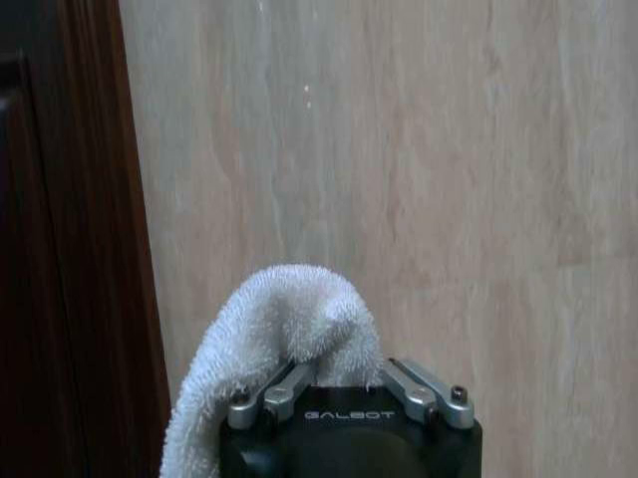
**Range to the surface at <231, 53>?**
About 32.4 centimeters.

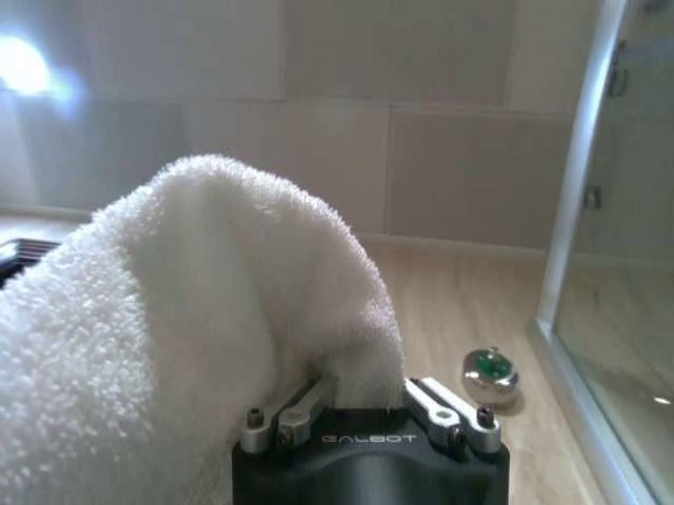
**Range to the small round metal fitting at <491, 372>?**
About 55.2 centimeters.

